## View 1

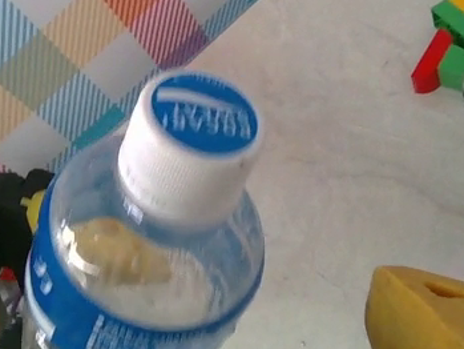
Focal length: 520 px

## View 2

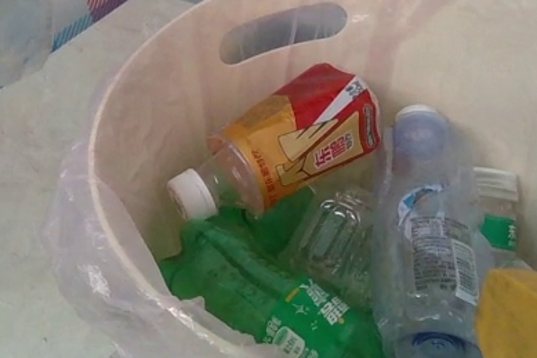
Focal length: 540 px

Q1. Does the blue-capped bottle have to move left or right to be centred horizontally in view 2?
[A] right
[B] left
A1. [B] left

